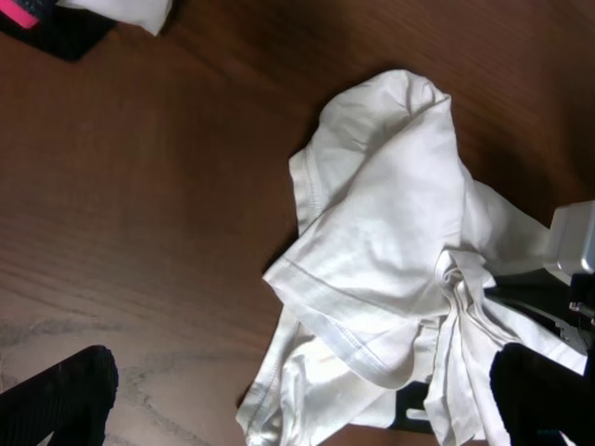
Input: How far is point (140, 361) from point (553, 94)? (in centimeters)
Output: Around 43.2 cm.
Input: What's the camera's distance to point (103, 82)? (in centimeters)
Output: Around 26.6 cm.
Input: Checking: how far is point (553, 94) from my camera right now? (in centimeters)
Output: Around 38.5 cm.
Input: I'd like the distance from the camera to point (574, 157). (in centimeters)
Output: Around 39.2 cm.
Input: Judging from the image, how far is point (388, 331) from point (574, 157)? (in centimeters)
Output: Around 27.0 cm.
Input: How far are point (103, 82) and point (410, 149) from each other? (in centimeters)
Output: Around 21.9 cm.
